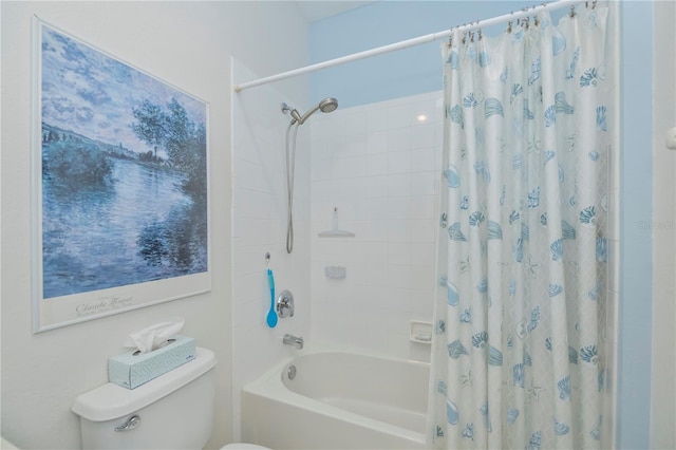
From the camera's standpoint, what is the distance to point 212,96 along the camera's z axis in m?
1.31

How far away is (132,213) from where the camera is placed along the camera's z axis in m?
0.97

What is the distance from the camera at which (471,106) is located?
3.44ft

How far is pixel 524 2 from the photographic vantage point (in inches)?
63.7

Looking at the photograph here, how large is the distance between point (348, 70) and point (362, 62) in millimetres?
112

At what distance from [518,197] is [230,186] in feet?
3.96

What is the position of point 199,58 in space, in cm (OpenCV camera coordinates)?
(-59, -71, 124)

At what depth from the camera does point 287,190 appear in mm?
1823

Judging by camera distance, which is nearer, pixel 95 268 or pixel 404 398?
pixel 95 268

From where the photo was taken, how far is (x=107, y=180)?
90 cm

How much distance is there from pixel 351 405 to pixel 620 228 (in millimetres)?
1695

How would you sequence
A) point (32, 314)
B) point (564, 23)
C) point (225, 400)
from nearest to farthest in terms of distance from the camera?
1. point (32, 314)
2. point (564, 23)
3. point (225, 400)

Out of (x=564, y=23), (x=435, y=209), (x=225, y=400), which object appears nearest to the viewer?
(x=564, y=23)

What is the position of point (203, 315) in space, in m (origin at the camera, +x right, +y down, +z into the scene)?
(-0.58, 0.39, 1.25)

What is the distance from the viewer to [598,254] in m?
0.95

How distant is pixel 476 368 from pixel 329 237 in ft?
4.05

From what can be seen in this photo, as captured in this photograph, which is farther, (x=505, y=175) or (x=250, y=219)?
(x=250, y=219)

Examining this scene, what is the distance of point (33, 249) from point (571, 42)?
1.72 m

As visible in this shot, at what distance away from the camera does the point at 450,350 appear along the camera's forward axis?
105 centimetres

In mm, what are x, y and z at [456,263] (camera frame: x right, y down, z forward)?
(430, 140, 1056)

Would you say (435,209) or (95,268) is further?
(435,209)

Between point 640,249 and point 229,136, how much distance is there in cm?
156

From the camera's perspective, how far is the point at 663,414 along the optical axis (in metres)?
0.78
